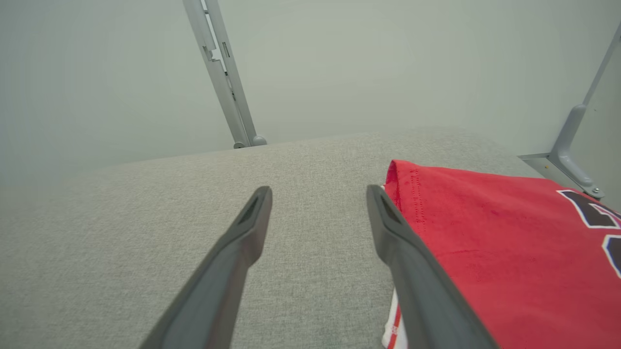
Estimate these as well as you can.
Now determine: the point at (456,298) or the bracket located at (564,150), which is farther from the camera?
bracket located at (564,150)

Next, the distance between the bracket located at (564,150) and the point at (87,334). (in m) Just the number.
1.145

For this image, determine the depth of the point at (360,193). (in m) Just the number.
0.272

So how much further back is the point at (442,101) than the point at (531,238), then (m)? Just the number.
0.494

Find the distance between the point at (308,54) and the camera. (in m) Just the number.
0.603

